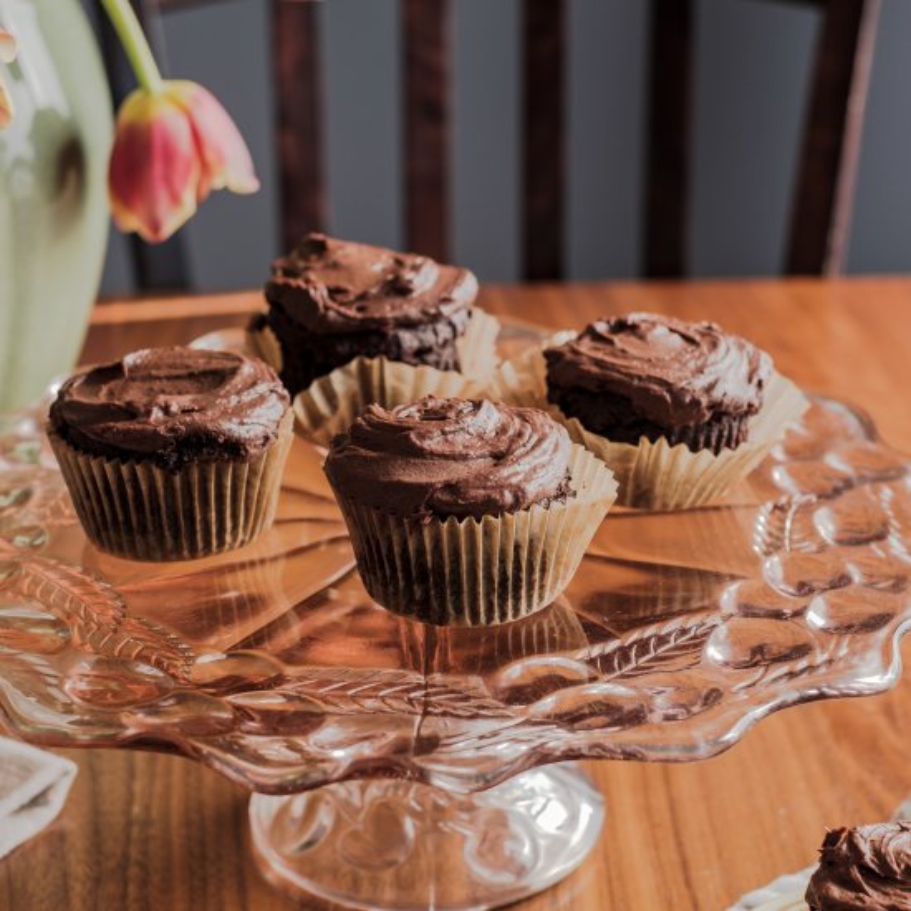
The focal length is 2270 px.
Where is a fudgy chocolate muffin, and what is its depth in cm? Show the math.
Pixel: (466, 506)
Edges: (333, 489), (595, 525)
Span in the image = sqrt((595 - 333)**2 + (525 - 489)**2) = 264 px
True span ~ 6.5 cm
Distance = focal length * true span / span in the image = 2270 * 6.5 / 264 = 55.9 cm
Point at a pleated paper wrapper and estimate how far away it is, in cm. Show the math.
Pixel: (655, 459)
Edges: (472, 393), (757, 462)
Span in the image = sqrt((757 - 472)**2 + (462 - 393)**2) = 293 px
True span ~ 8.1 cm
Distance = focal length * true span / span in the image = 2270 * 8.1 / 293 = 62.8 cm
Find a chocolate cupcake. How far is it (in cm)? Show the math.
Pixel: (660, 403)
Edges: (501, 370), (782, 433)
Span in the image = sqrt((782 - 501)**2 + (433 - 370)**2) = 288 px
True span ~ 8.0 cm
Distance = focal length * true span / span in the image = 2270 * 8.0 / 288 = 63.1 cm
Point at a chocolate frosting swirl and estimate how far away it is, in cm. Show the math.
Pixel: (451, 459)
Edges: (327, 461), (568, 457)
Span in the image = sqrt((568 - 327)**2 + (461 - 457)**2) = 241 px
True span ~ 5.9 cm
Distance = focal length * true span / span in the image = 2270 * 5.9 / 241 = 55.6 cm
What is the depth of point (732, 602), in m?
0.559
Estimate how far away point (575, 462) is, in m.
0.578
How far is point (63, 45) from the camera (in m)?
0.679
